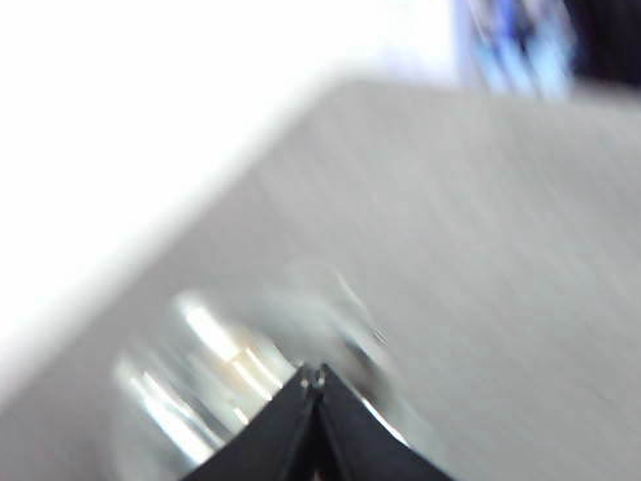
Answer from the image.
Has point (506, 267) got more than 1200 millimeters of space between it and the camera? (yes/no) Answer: No.
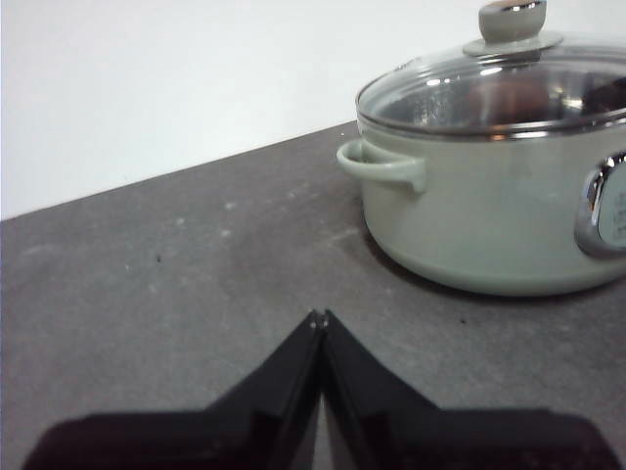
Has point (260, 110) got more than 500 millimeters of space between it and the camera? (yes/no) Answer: Yes.
